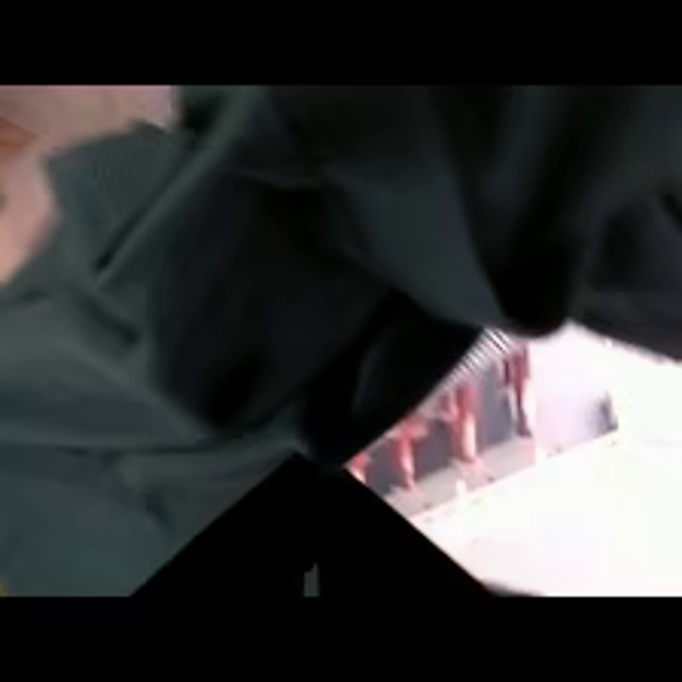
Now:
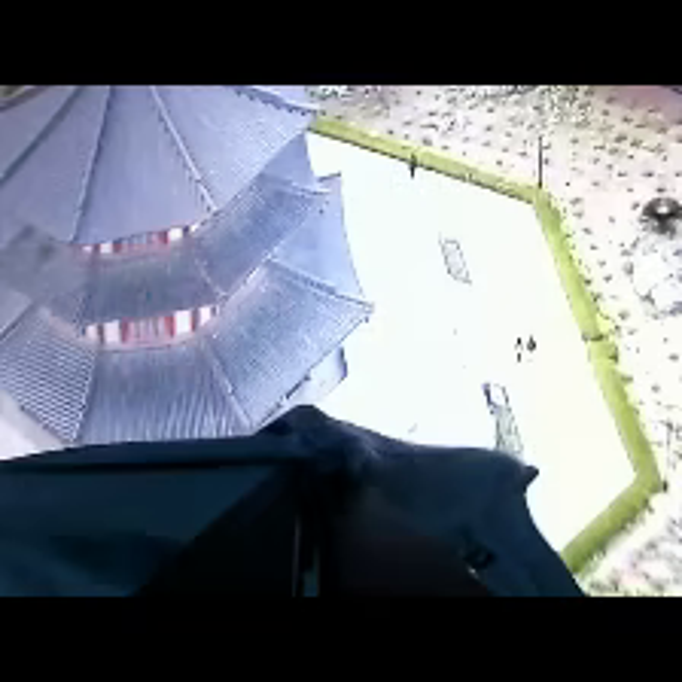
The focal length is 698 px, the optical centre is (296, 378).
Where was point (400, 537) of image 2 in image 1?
on the gripper
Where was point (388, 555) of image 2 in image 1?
on the gripper
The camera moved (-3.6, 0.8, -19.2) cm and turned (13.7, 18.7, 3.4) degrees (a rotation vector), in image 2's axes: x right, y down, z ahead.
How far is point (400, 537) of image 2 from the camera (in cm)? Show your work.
In image 1: it moves with the camera, so can't triangulate
Depth by eye ≈ 11.7 cm
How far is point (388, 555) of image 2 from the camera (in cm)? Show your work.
In image 1: it moves with the camera, so can't triangulate
Depth by eye ≈ 11.1 cm
